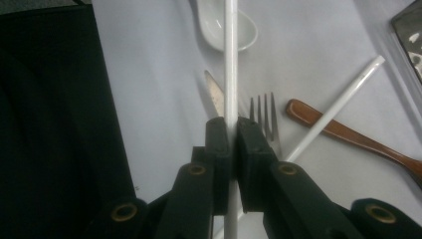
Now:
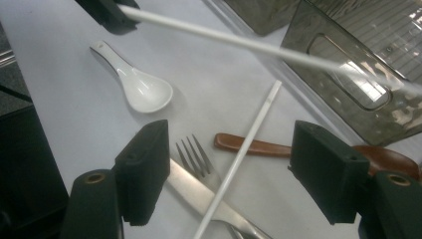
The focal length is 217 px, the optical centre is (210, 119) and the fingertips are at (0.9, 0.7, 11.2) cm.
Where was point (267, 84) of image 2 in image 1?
[364, 56]
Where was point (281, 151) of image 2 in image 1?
[359, 142]
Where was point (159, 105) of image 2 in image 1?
[237, 46]
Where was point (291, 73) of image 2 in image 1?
[397, 50]
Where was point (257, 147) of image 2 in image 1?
[333, 129]
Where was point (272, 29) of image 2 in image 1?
out of view
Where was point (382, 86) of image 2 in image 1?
out of view
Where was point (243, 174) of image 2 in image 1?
[308, 153]
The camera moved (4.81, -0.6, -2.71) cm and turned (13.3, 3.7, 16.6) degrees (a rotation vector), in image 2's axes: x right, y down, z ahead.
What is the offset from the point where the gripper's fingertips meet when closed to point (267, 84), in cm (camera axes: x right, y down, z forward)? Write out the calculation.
Match in image 1: (364, 56)
Lens distortion: small
With the camera's turn undone = (364, 56) rotated by (-13.3, -3.7, -16.6) degrees = (321, 74)
Shift in x = 321 − 267 = 54 px
Pixels from centre = 321 − 210 = 111 px
Depth = (focal length × move right − pixels from centre × move ahead) ÷ shift = (217 × 4.81 − 111 × (-2.71)) ÷ 54 = (1043.77 − (-300.81)) ÷ 54 = 1344.58 ÷ 54 = 24.9 cm
Right of the camera = (x − centre x) × depth ÷ focal length = (267 − 210) × 24.9 ÷ 217 = 6.5 cm
Down from the camera = (y − centre y) × depth ÷ focal length = (84 − 119) × 24.9 ÷ 217 = -4.0 cm
From the fingertips = (right, down, depth) − fingertips = (6.5, -4.0, 24.9) − (0.9, 0.7, 11.2) = (5.6, -4.7, 13.7) cm
If I closed now, would that point be between the fingertips? no
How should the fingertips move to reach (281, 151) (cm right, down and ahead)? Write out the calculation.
Match in image 1: (359, 142)
Lens distortion: small
With the camera's turn undone = (359, 142) rotated by (-13.3, -3.7, -16.6) degrees = (351, 150)
Shift in x = 351 − 281 = 70 px
Pixels from centre = 351 − 210 = 141 px
Depth = (focal length × move right − pixels from centre × move ahead) ÷ shift = (217 × 4.81 − 141 × (-2.71)) ÷ 70 = (1043.77 − (-382.11)) ÷ 70 = 1425.88 ÷ 70 = 20.4 cm
Right of the camera = (x − centre x) × depth ÷ focal length = (281 − 210) × 20.4 ÷ 217 = 6.7 cm
Down from the camera = (y − centre y) × depth ÷ focal length = (151 − 119) × 20.4 ÷ 217 = 3.0 cm
From the fingertips = (right, down, depth) − fingertips = (6.7, 3.0, 20.4) − (0.9, 0.7, 11.2) = (5.8, 2.3, 9.2) cm
If I closed now, would that point be between the fingertips? no
